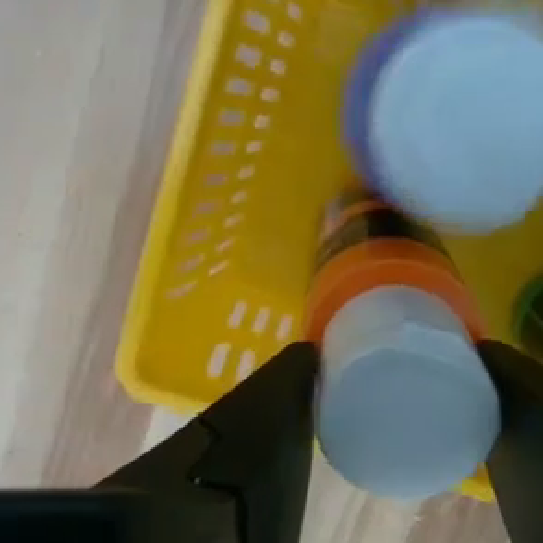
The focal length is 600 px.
<question>Measure the width of the white cap at 407,410 from the image.
1: 25 mm
2: 55 mm
3: 11 mm</question>
<answer>1</answer>
<question>What's the depth of the white cap at 407,410 in this frame?
1: 85 mm
2: 171 mm</question>
<answer>1</answer>
